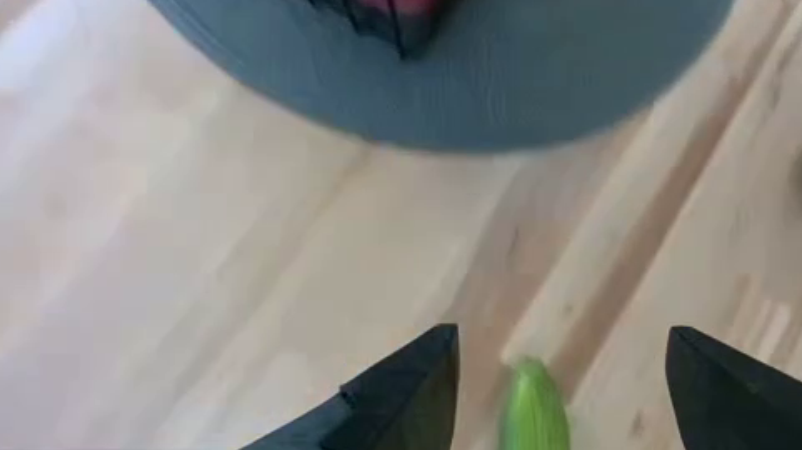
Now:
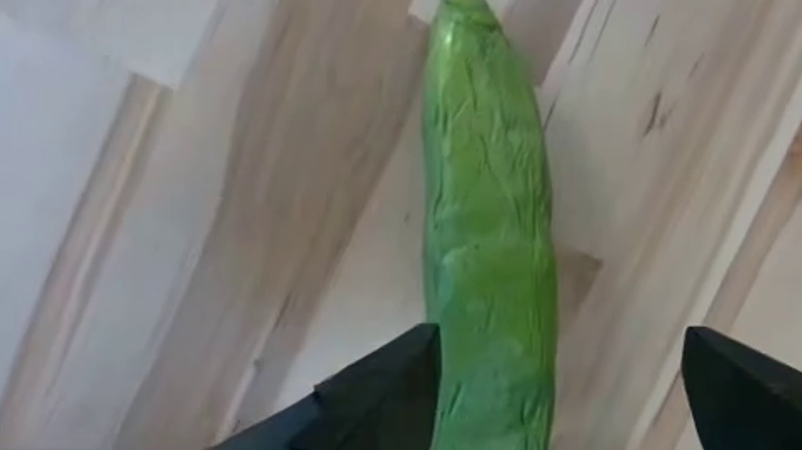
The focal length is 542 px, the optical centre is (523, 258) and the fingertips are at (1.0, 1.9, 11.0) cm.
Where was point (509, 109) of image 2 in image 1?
[552, 431]
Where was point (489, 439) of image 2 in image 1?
out of view
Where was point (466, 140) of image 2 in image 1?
out of view
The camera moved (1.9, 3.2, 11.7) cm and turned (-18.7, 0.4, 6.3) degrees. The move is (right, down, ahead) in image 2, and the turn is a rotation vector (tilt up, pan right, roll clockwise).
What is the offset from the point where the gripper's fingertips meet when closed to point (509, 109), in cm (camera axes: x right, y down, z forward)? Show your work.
In image 1: (552, 431)
Lens distortion: small
Corrected for the turn = (552, 431) rotated by (18.7, -0.4, -6.3) degrees = (555, 245)
Disparity in y = 245 − 109 = 136 px
Pixels from centre = 245 − 258 = -13 px
Depth = (focal length × move down − pixels from centre × move ahead) ÷ disparity = (542 × 3.2 − (-13) × 11.7) ÷ 136 = (1734.4 − (-152.1)) ÷ 136 = 1886.5 ÷ 136 = 13.9 cm
Right of the camera = (x − centre x) × depth ÷ focal length = (509 − 523) × 13.9 ÷ 542 = -0.4 cm
Down from the camera = (y − centre y) × depth ÷ focal length = (109 − 258) × 13.9 ÷ 542 = -3.8 cm
Offset = (right, down, depth) − fingertips = (-0.4, -3.8, 13.9) − (1.0, 1.9, 11.0) = (-1.4, -5.7, 2.9) cm
Between the fingers? no
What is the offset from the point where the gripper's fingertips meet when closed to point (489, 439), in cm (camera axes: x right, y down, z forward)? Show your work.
In image 1: out of view, so can't triangulate
Depth by eye ≈ 14.6 cm
Right of the camera = (x − centre x) × depth ÷ focal length = (489 − 523) × 14.6 ÷ 542 = -0.9 cm
Down from the camera = (y − centre y) × depth ÷ focal length = (439 − 258) × 14.6 ÷ 542 = 4.9 cm
Offset = (right, down, depth) − fingertips = (-0.9, 4.9, 14.6) − (1.0, 1.9, 11.0) = (-1.9, 3.0, 3.6) cm
Between the fingers? no
